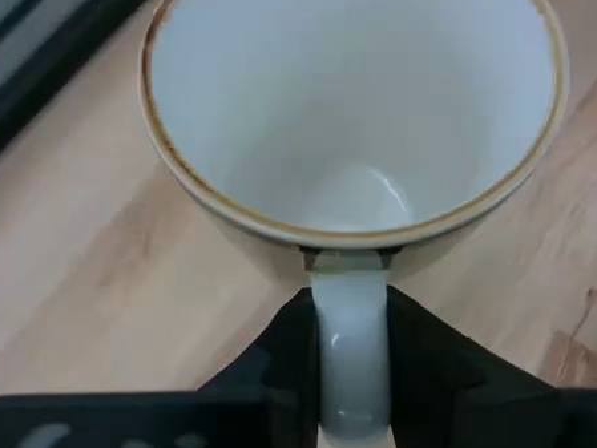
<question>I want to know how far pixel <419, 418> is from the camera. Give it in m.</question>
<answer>0.071 m.</answer>
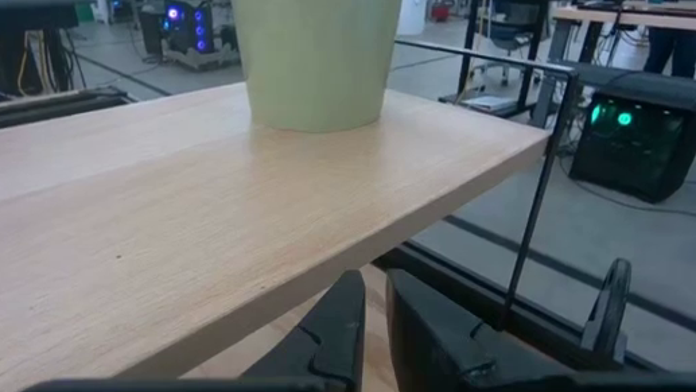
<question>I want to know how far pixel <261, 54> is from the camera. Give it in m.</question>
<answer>0.217 m.</answer>
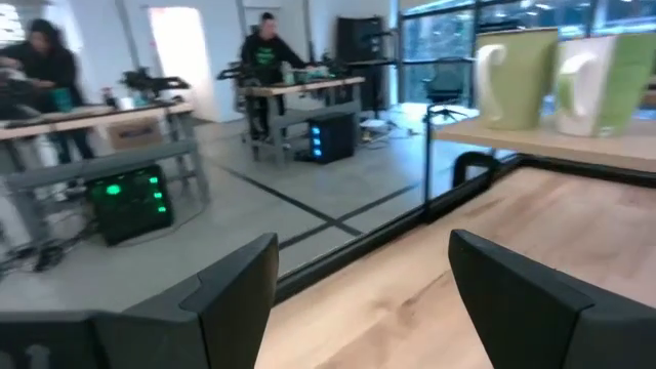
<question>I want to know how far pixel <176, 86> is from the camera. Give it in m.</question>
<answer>2.772 m.</answer>
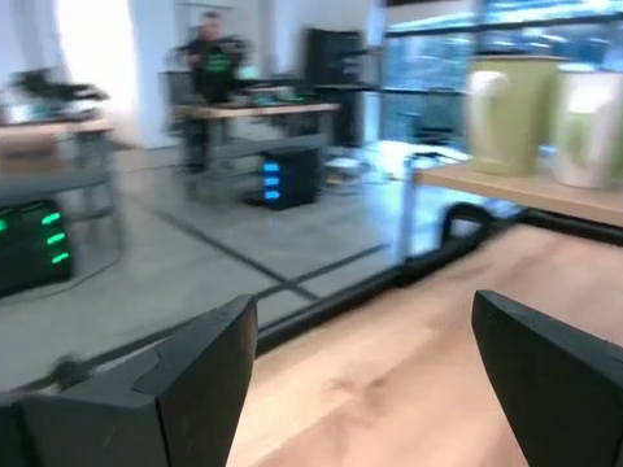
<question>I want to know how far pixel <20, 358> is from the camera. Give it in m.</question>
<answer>1.706 m.</answer>
